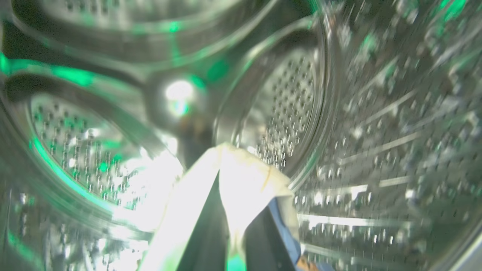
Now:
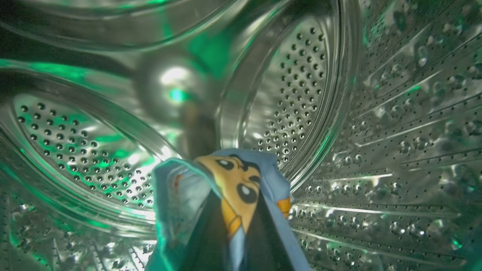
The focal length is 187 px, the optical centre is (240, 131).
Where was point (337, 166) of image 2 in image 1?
[321, 180]
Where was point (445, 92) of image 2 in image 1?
[407, 117]
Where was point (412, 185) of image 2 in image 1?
[383, 198]
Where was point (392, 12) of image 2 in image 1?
[367, 50]
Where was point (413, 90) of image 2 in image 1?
[383, 114]
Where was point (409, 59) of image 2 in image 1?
[379, 89]
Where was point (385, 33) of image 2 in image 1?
[362, 66]
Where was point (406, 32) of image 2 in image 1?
[377, 67]
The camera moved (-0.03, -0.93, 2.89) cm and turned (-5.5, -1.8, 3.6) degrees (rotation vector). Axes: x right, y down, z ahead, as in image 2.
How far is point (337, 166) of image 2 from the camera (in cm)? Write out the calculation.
Same point in image 1: (321, 180)
Lens distortion: small
Without the rotation = (321, 180) rotated by (5.5, 1.8, -3.6) degrees = (329, 157)
Shift in y = 157 - 166 = -9 px, too small to triangulate
Depth ≈ 28.9 cm
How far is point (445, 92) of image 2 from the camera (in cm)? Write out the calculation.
Same point in image 1: (407, 117)
Lens distortion: too large to triangulate
Depth ≈ 17.1 cm
